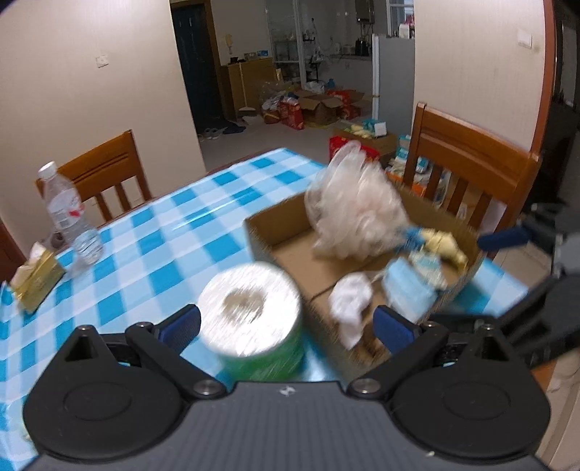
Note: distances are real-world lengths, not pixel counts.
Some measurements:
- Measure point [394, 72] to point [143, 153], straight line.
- 204.9 centimeters.
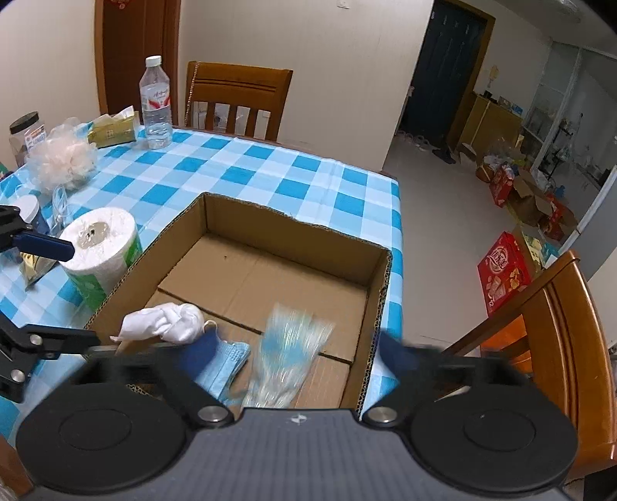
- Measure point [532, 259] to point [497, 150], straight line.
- 228.1 centimeters.
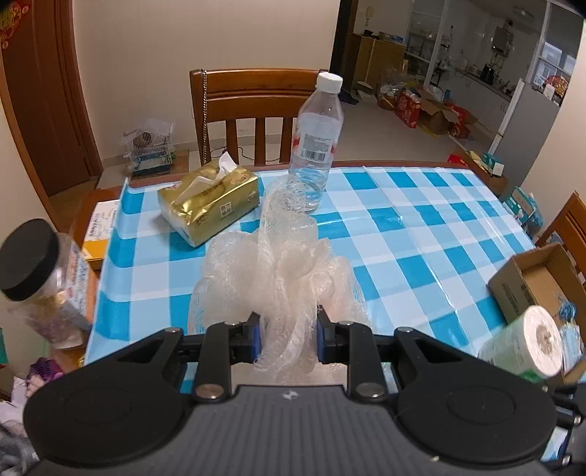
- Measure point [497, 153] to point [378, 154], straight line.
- 109.7 centimeters.
